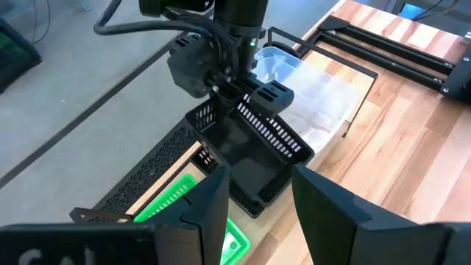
Measured at the fingertips, my distance to the black basket at (252, 143) is 0.254 m.
For the fingers to line up with the green basket at (236, 246), the hand should shift 0.013 m left.
In this image, the depth of the green basket at (236, 246) is roughly 0.351 m.
Relative to where the jaws point in the wrist view, the green basket at (236, 246) is 0.219 m down.
